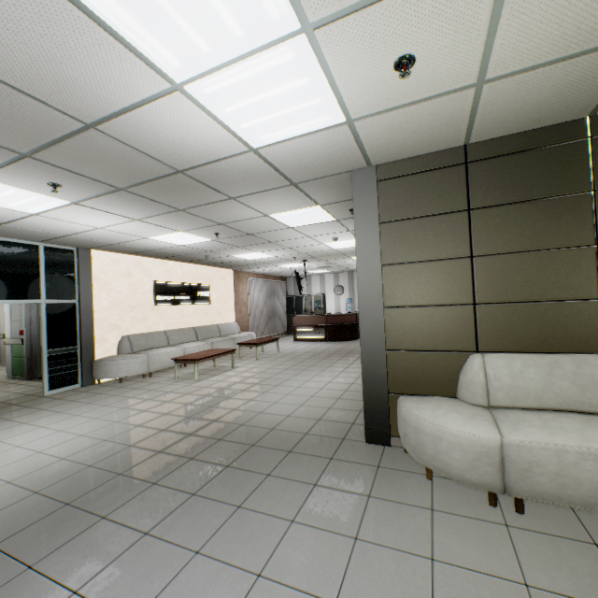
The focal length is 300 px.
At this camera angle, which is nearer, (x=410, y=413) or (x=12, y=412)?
(x=410, y=413)

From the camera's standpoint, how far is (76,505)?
267 centimetres

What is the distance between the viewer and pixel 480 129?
9.43 feet

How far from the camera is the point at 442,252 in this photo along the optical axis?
10.7 ft

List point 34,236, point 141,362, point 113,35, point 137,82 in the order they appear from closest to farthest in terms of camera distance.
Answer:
point 113,35 < point 137,82 < point 34,236 < point 141,362

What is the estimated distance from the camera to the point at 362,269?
3588 millimetres

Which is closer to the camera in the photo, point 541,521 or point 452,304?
point 541,521

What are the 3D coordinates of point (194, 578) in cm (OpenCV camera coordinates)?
(-66, 176, 188)

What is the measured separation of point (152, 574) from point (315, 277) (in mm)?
15143

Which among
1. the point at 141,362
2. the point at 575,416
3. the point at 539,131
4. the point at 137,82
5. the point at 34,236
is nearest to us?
the point at 137,82

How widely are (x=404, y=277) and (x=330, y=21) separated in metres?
2.41

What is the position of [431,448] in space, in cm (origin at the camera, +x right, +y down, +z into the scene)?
(118, 133, 266)

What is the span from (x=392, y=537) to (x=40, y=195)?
542cm

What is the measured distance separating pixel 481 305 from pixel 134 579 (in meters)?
3.63

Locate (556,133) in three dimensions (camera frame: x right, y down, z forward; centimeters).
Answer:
(247, -159, 287)

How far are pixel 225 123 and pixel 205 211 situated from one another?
2.49 meters

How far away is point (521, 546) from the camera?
6.59 feet

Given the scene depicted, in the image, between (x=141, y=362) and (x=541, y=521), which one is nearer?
(x=541, y=521)

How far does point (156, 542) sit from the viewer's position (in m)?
2.19

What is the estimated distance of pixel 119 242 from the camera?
6.77 meters

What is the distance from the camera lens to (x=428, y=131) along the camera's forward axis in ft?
9.40

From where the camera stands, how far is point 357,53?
1.93 m

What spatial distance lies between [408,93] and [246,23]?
1.32 metres
